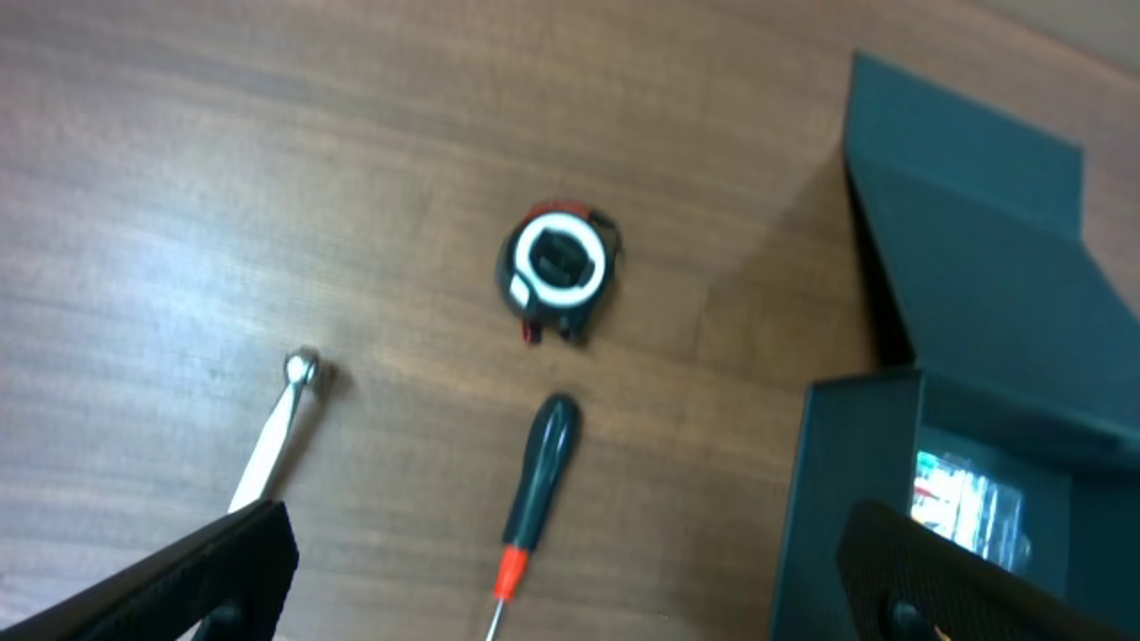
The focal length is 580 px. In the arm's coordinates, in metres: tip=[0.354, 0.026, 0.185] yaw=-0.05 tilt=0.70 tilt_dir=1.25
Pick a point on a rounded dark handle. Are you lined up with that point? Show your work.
Rounded dark handle: pixel (556, 426)
Going straight down, the gripper lands at: (478, 473)
Gap right in the image ≈ 0.036 m
Gap up in the image ≈ 0.024 m
Image right, in the arm's axes = (cos(yaw), sin(yaw)) = (cos(-0.05), sin(-0.05)) = (0.999, -0.050)
Image up, in the arm's axes = (-sin(yaw), cos(yaw)) = (0.050, 0.999)
Move = gap right × image right + gap up × image up = 0.036 × (0.999, -0.050) + 0.024 × (0.050, 0.999) = (0.037, 0.022) m
Target = tip + move = (0.354, 0.026) + (0.037, 0.022) = (0.391, 0.048) m
Distance to move = √(0.037² + 0.022²) = 0.043 m
Lined up (within 0.02 m)? 0.043 ≥ 0.02, so no
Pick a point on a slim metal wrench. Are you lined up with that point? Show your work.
Slim metal wrench: pixel (303, 362)
Going straight down, the gripper lands at: (478, 473)
Gap right in the image ≈ -0.078 m
Gap up in the image ≈ 0.047 m
Image right, in the arm's axes = (cos(yaw), sin(yaw)) = (cos(-0.05), sin(-0.05)) = (0.999, -0.050)
Image up, in the arm's axes = (-sin(yaw), cos(yaw)) = (0.050, 0.999)
Move = gap right × image right + gap up × image up = -0.078 × (0.999, -0.050) + 0.047 × (0.050, 0.999) = (-0.076, 0.051) m
Target = tip + move = (0.354, 0.026) + (-0.076, 0.051) = (0.278, 0.077) m
Distance to move = √((-0.076)² + 0.051²) = 0.092 m
Lined up (within 0.02 m)? 0.092 ≥ 0.02, so no
